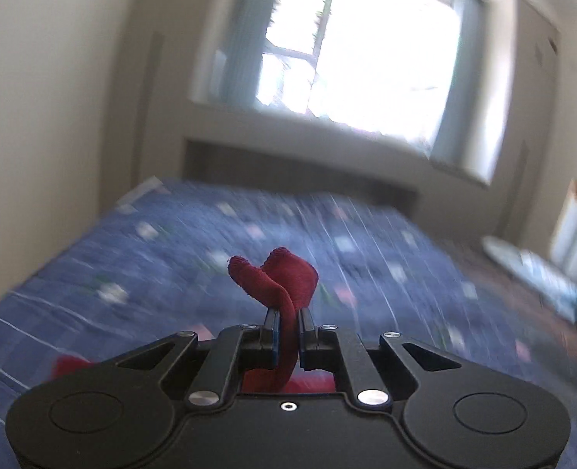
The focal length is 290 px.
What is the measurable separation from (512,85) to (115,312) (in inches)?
89.25

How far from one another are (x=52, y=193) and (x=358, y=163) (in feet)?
5.370

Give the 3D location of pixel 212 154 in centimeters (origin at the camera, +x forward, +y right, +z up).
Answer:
(187.3, -51.2, 54.8)

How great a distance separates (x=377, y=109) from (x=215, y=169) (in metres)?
1.306

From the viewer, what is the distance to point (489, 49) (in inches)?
56.18

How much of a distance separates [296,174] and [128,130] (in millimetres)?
1115

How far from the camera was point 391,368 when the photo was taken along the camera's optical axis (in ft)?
0.260

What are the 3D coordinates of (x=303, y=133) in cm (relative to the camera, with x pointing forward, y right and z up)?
(147.2, 7.9, 53.2)

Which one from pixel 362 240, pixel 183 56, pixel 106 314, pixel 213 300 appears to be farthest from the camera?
pixel 183 56

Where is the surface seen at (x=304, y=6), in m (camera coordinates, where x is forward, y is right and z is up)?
(1.662, 0.118, 1.705)

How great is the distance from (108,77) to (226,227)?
1388mm

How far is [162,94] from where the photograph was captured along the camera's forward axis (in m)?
1.362

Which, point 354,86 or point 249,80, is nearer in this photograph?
point 249,80

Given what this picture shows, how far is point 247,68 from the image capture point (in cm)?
170.4

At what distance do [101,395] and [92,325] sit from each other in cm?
34.7

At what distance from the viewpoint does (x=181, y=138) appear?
1.457 m

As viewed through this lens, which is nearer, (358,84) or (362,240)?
(362,240)

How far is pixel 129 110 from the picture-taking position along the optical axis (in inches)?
54.36

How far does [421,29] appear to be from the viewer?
159.0 centimetres

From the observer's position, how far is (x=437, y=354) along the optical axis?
0.077 metres

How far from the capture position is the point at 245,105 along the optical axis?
179.1 centimetres

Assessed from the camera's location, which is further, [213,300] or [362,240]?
[362,240]

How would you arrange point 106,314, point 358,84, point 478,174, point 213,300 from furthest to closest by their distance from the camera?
1. point 358,84
2. point 478,174
3. point 213,300
4. point 106,314
